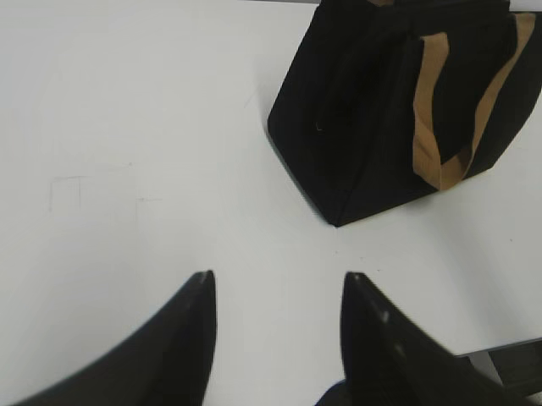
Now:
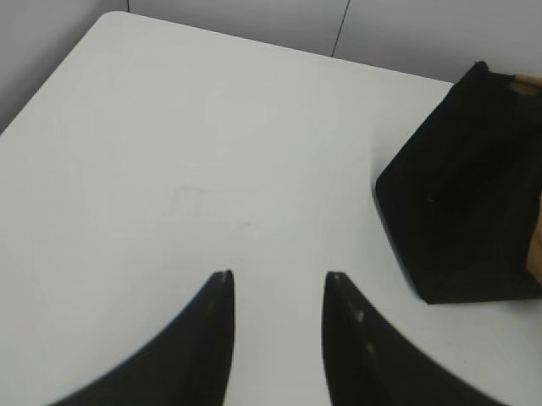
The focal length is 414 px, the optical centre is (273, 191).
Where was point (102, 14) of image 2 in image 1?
out of view
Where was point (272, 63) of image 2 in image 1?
[127, 13]
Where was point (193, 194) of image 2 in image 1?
[71, 182]
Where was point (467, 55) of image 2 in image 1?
out of view
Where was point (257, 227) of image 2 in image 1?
[153, 199]
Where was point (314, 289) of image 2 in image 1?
[227, 246]
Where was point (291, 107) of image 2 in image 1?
[161, 60]
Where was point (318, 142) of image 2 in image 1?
[198, 93]
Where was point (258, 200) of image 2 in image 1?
[147, 170]
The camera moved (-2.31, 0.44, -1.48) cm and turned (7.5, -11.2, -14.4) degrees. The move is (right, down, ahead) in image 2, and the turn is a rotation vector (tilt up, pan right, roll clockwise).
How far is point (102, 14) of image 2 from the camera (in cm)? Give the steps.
In image 1: out of view, so can't triangulate
Depth by eye ≈ 61.1 cm
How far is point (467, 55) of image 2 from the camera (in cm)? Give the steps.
In image 1: out of view, so can't triangulate
Depth by eye ≈ 69.6 cm
